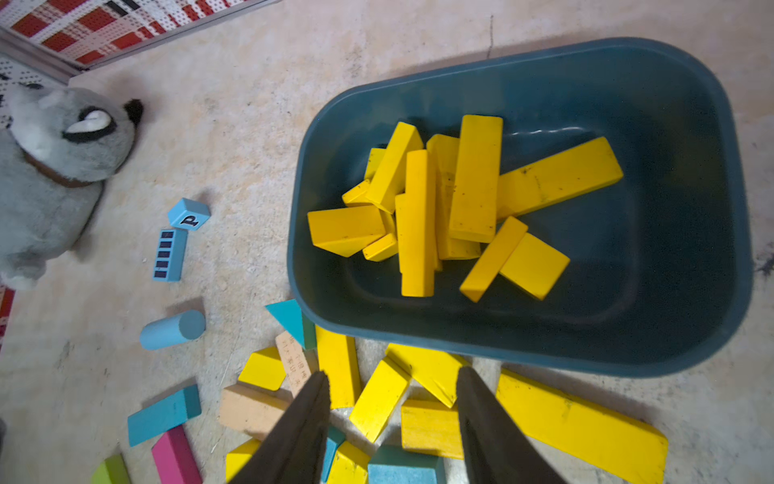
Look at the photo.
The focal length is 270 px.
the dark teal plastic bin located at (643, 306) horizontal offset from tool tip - Right 15.4 cm
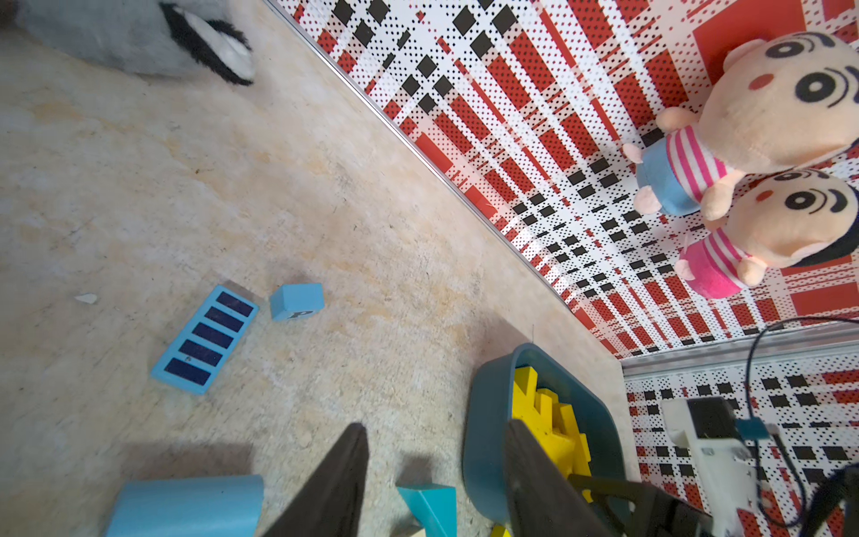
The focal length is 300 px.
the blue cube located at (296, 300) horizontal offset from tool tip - Left 9.8 cm
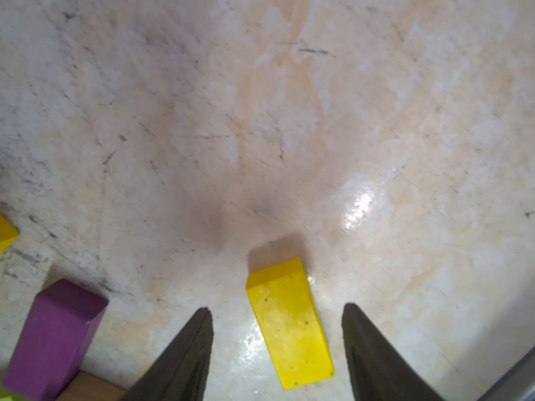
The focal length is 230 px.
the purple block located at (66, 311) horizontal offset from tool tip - Left 10.4 cm
